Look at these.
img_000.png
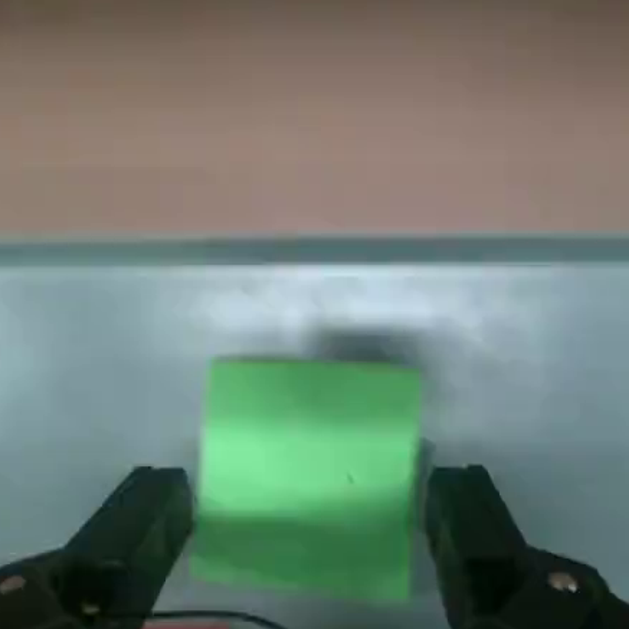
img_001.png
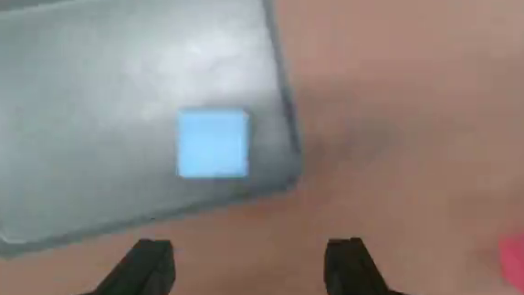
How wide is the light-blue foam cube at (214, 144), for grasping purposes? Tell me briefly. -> Maybe 6.4cm.
